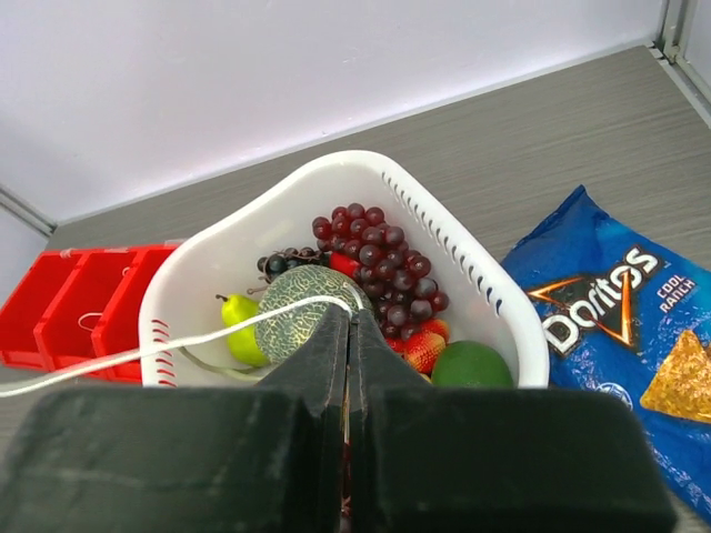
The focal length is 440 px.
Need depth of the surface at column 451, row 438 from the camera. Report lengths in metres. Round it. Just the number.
0.03

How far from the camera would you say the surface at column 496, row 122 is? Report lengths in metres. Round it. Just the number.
0.61

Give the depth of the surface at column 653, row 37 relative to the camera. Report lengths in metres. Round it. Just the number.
0.61

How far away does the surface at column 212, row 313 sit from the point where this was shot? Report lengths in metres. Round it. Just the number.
0.47

